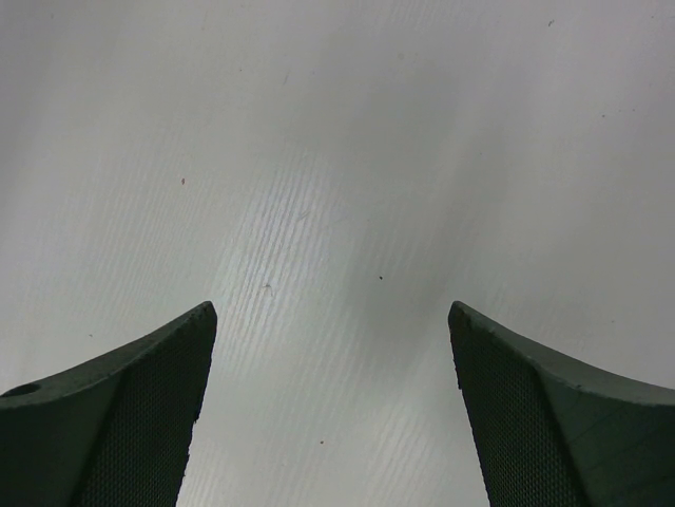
what is distance between the spot at column 594, row 135 and the spot at column 576, row 120
I need it in cm. A rough figure will do. Number only.

1

Estimate the camera's range to the spot at column 419, row 379. I need it in cm. A rough figure will do. Number only.

23

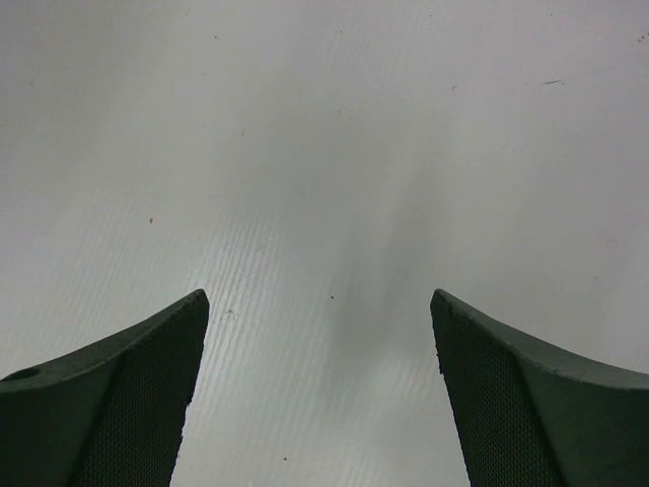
what is distance between the spot at column 370, row 254 and the spot at column 469, row 185
I need it in cm. A rough figure will do. Number only.

8

Estimate the camera's range to the spot at column 613, row 326. I need it in cm. A rough figure will do. Number only.

24

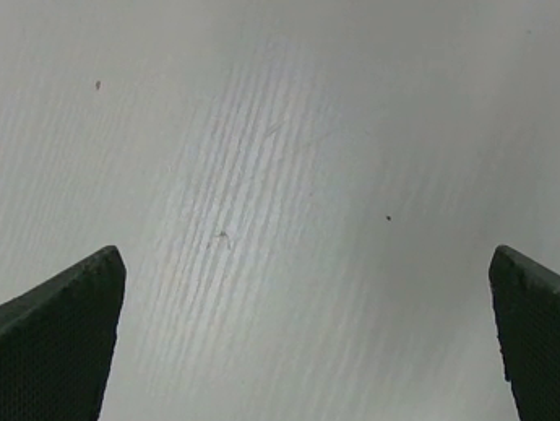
what is distance between the spot at column 435, row 135 and the spot at column 94, row 129
I need it in cm. A rough figure will do. Number only.

14

Estimate the camera's range to the spot at column 435, row 135. I need it in cm. A rough figure will do. Number only.

23

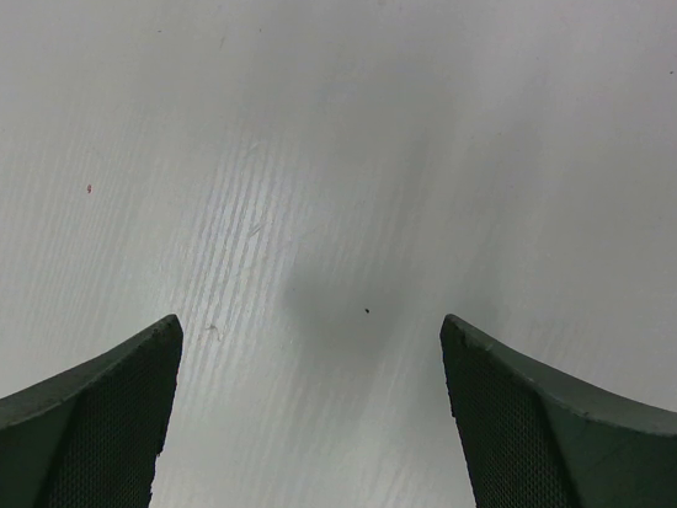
what is distance between the spot at column 30, row 262 and the spot at column 123, row 311
I need it in cm. A rough figure will do. Number only.

5

Estimate the camera's range to the spot at column 176, row 62. I need it in cm. A rough figure will do. Number only.

20

